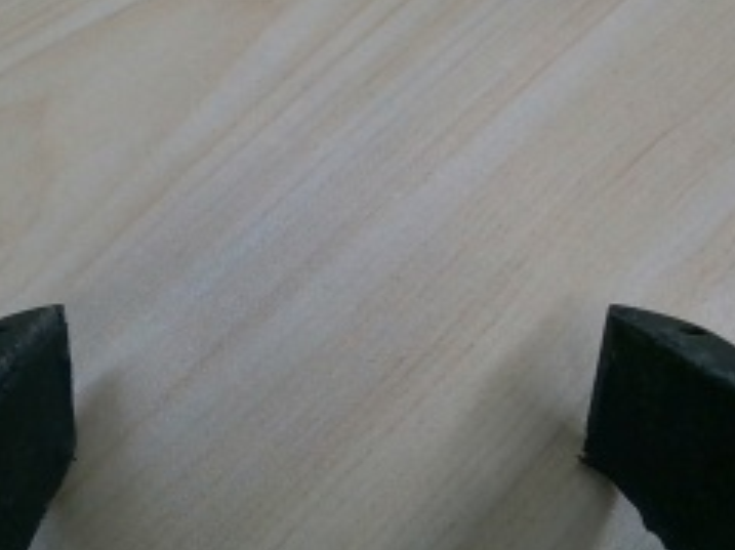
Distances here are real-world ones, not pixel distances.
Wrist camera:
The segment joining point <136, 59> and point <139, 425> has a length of 7.5cm.
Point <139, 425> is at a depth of 10.2cm.
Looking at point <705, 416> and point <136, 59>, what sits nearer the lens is point <705, 416>.
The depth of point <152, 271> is 11.3cm.
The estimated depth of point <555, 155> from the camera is 13.3cm.
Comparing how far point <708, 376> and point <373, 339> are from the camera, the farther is point <373, 339>.
